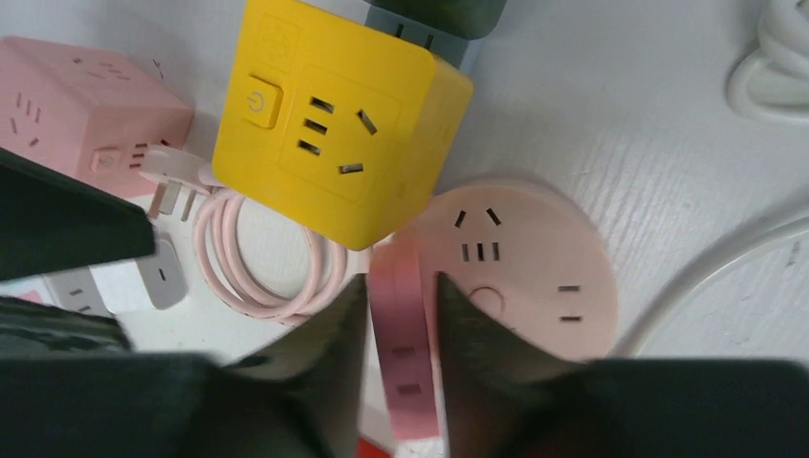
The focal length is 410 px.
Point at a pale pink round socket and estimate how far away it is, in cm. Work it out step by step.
Position in the image: (501, 233)
Endpoints: (438, 195), (616, 318)
Span in pixels = sqrt((616 - 438)**2 + (318 - 195)**2) = 216 px
Real span ~ 8.7 cm
Distance = focal length * real span / span in pixels = 410 * 8.7 / 216 = 16.5 cm
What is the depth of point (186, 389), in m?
0.033
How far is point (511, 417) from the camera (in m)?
0.050
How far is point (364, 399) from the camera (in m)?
0.248
